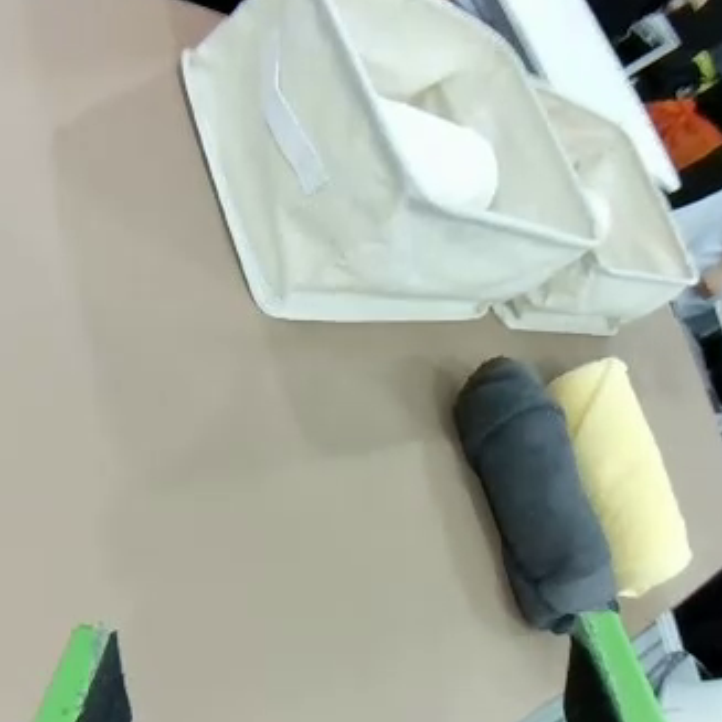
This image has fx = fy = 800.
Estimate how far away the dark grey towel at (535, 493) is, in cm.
60.4
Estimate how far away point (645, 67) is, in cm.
436.0
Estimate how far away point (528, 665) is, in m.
0.572
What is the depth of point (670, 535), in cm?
67.2
